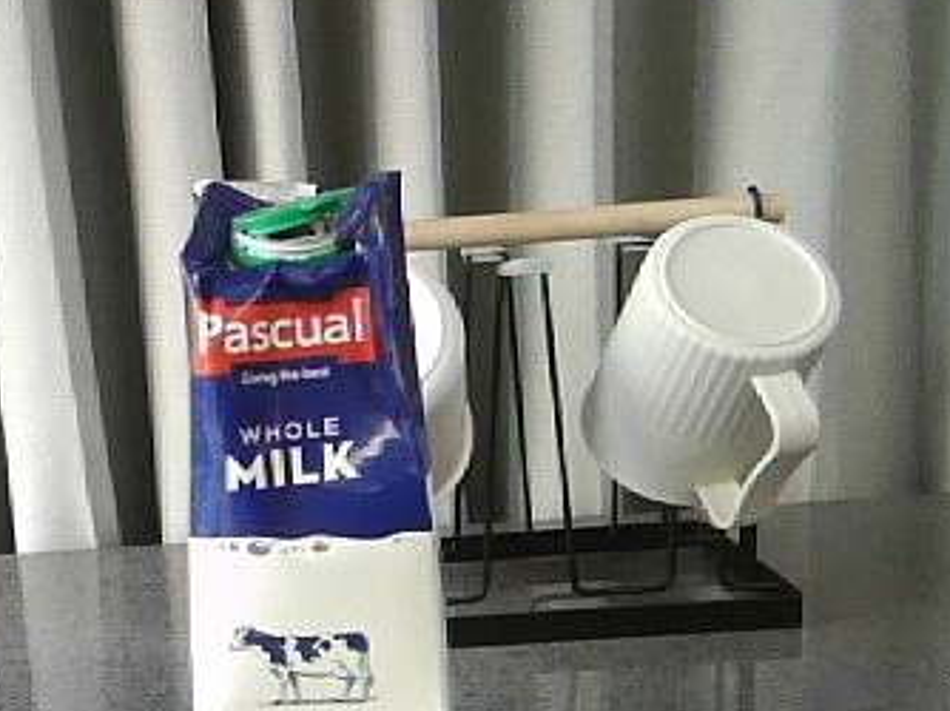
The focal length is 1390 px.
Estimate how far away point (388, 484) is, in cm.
37.2
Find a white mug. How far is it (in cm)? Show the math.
Position in the image: (698, 413)
Edges: (667, 502), (780, 228)
Size in the image = √((780 - 667)² + (502 - 228)²) = 296 px
True size ≈ 12.0 cm
Distance from the camera = focal length × true size / size in the image = 1390 × 12.0 / 296 = 56.4 cm
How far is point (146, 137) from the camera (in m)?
0.733
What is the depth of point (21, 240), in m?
0.745
